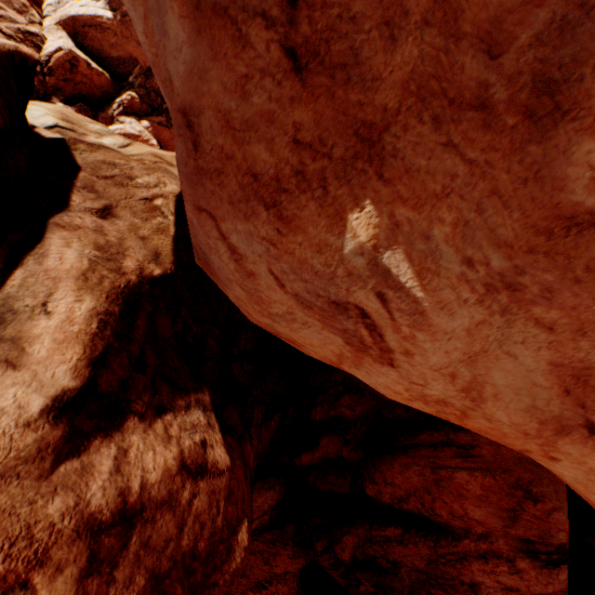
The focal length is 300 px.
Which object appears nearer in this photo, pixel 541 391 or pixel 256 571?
pixel 541 391

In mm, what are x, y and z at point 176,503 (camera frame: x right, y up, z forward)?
(-2092, -3550, 5129)

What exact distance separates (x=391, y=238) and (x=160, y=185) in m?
6.31

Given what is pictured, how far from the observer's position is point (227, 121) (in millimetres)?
3631

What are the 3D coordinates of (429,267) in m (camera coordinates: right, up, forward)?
(1.33, 0.31, 3.01)

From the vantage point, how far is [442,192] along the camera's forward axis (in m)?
2.86

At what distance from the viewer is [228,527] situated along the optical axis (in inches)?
250

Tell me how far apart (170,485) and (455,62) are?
6.89m

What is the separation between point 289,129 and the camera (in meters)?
3.17

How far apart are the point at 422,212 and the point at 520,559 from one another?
8639 millimetres

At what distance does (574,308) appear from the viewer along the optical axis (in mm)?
2924

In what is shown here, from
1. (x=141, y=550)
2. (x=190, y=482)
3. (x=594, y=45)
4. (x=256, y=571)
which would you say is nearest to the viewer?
(x=594, y=45)

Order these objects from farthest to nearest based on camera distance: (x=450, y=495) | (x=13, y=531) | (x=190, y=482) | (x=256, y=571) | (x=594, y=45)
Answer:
(x=256, y=571) > (x=450, y=495) > (x=190, y=482) > (x=13, y=531) > (x=594, y=45)

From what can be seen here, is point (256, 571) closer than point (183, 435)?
No

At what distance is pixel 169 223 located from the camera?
6.79 metres

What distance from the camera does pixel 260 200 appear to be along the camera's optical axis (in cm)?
358

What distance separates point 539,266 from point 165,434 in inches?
240

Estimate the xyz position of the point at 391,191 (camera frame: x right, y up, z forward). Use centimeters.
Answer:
(93, 105, 293)

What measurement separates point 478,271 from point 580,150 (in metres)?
1.27

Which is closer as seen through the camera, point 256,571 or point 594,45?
point 594,45

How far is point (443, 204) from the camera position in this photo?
9.44 ft

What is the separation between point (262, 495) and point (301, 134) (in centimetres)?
1303

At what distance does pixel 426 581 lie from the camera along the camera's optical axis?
721cm
